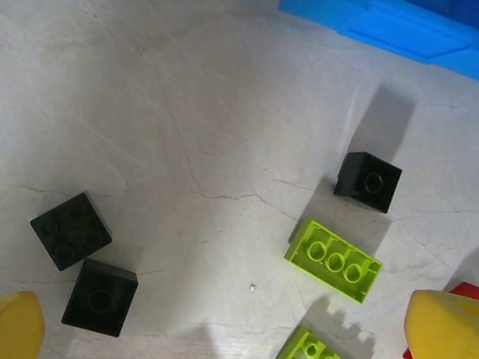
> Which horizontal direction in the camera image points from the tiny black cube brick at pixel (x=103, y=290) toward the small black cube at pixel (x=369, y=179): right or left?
Right.
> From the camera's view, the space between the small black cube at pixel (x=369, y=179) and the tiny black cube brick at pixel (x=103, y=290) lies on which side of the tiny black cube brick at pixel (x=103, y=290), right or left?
Right.
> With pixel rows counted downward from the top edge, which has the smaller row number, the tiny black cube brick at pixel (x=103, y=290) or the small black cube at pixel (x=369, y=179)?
The small black cube.
